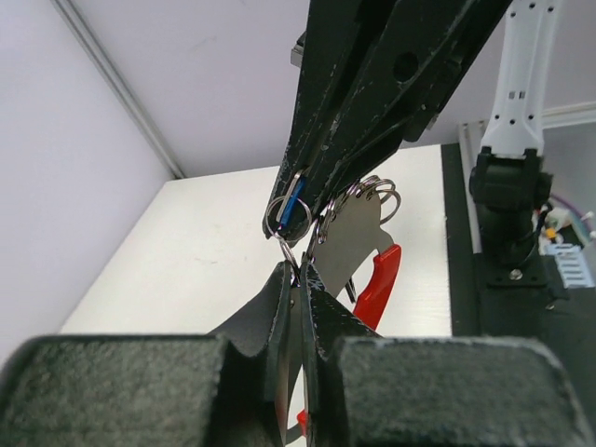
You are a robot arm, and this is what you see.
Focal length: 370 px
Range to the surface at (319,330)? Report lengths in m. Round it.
The z-distance from the camera to the surface at (319,330) is 0.08 m.
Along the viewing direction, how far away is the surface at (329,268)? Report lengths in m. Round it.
Relative to the camera, the surface at (329,268) sits at a depth of 0.16 m.
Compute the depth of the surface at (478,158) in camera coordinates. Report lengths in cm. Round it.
Along the camera's viewing axis, the surface at (478,158) is 45 cm out.
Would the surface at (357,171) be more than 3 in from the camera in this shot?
Yes
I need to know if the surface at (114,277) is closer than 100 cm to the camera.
Yes
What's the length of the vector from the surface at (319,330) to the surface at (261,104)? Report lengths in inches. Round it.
The surface at (319,330) and the surface at (261,104) are 31 in apart.
